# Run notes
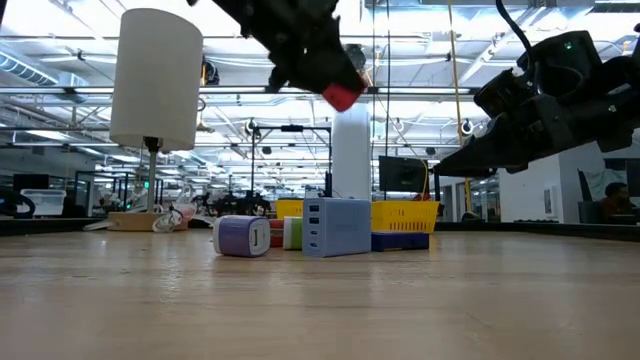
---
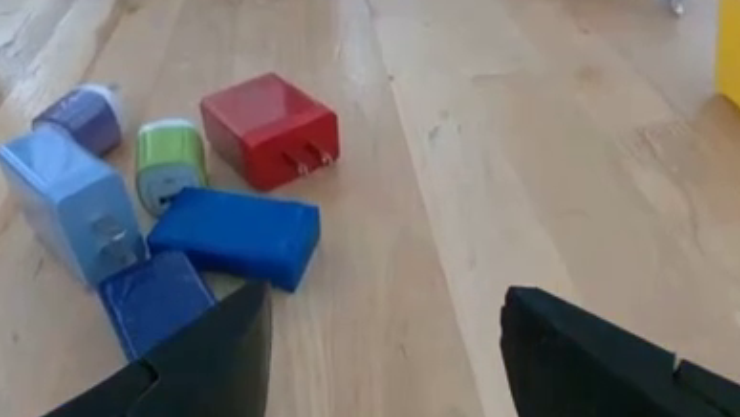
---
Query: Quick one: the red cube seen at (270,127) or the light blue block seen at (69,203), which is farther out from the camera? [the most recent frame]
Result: The red cube
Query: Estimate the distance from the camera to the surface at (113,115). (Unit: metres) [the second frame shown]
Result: Approximately 0.306 m
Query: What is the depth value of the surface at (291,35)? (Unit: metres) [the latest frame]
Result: Approximately 0.418 m
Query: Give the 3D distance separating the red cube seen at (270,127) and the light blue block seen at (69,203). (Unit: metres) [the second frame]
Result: Approximately 0.096 m
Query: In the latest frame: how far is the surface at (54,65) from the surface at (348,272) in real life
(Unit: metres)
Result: Approximately 0.278 m
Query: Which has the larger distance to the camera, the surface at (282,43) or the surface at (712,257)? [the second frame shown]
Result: The surface at (282,43)
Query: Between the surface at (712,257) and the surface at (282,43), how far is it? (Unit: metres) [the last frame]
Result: Approximately 0.283 m
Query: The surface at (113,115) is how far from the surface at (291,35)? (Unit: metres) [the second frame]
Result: Approximately 0.153 m
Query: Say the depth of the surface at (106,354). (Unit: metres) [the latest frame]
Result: Approximately 0.213 m
